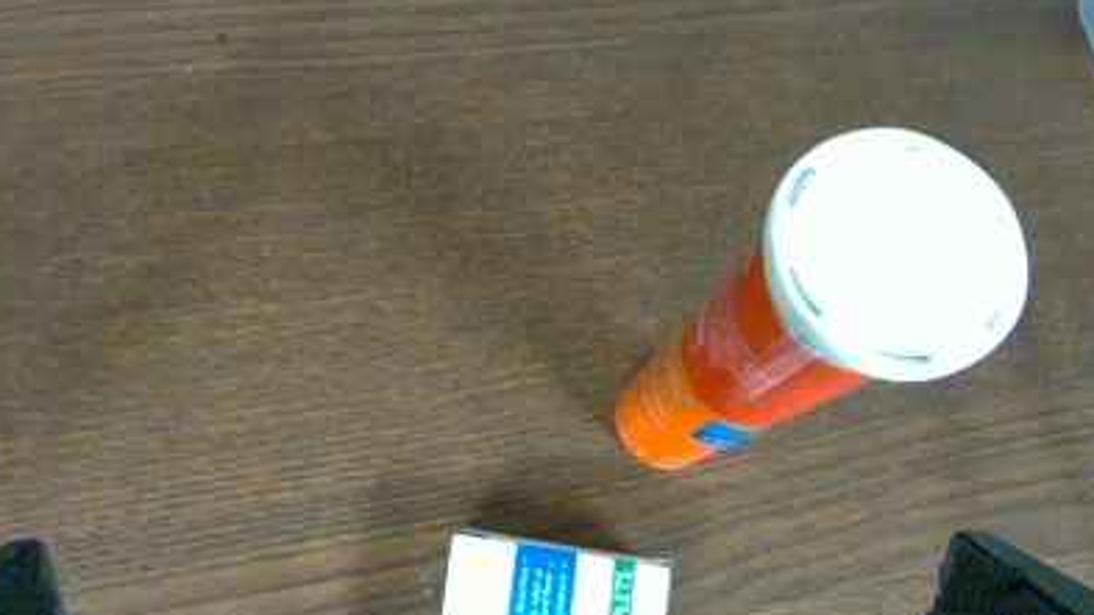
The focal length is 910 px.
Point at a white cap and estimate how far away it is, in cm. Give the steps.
Pixel: (897, 257)
Edges: (766, 254), (1025, 254)
Span in pixels = 1025 - 766 = 259 px
Physical span ≈ 3.4 cm
Depth = focal length * physical span / span in pixels = 910 * 3.4 / 259 = 11.9 cm
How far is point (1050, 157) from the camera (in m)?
0.279
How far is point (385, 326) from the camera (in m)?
0.250
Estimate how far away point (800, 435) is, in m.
0.246
